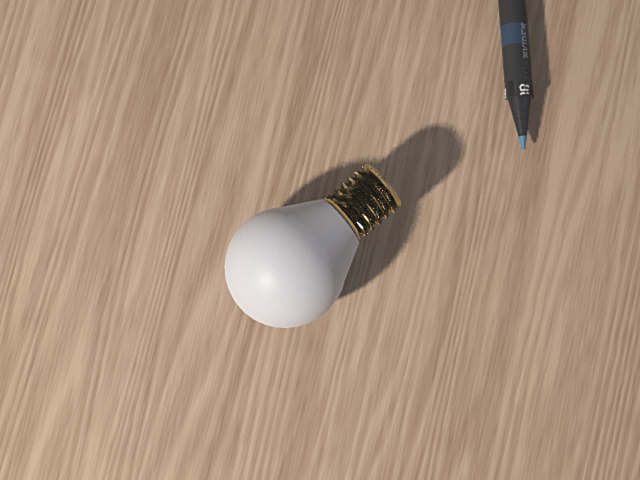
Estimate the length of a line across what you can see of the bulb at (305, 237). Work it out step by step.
Real size ≈ 7.4 cm
Endpoints: (251, 317), (342, 183)
Size in the image = √((342 − 251)² + (317 − 183)²) = 162 px
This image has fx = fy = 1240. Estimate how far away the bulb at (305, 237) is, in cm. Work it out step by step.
Distance from the camera = focal length × real size ÷ size in the image = 1240 × 7.4 ÷ 162 = 56.6 cm
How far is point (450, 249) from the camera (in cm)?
58.3
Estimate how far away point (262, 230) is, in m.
0.532
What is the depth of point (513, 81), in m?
0.584
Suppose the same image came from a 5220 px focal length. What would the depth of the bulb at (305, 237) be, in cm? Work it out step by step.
Distance from the camera = focal length × real size ÷ size in the image = 5220 × 7.4 ÷ 162 = 238.4 cm
